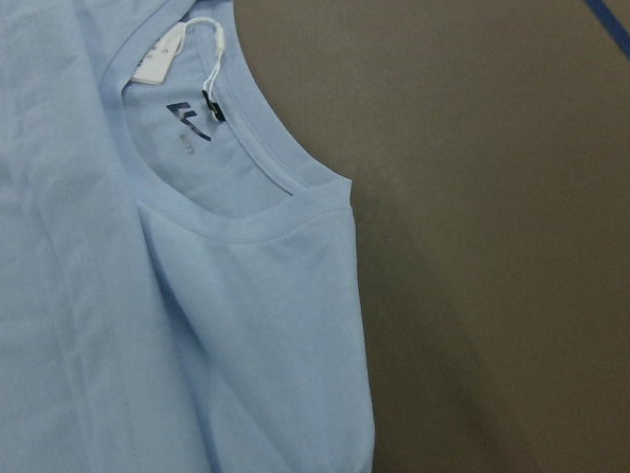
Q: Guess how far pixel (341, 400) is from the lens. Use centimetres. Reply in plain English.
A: The distance between the lens and pixel (341, 400) is 17.4 cm.
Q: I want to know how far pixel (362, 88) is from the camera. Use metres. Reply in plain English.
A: The range from the camera to pixel (362, 88) is 0.278 m.
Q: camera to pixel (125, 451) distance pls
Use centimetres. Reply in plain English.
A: Along the camera's viewing axis, pixel (125, 451) is 20.2 cm out.
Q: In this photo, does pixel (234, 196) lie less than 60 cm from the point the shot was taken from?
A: Yes.
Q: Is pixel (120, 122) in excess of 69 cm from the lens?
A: No.
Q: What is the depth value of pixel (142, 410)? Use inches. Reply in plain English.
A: The range from the camera to pixel (142, 410) is 8.1 in.
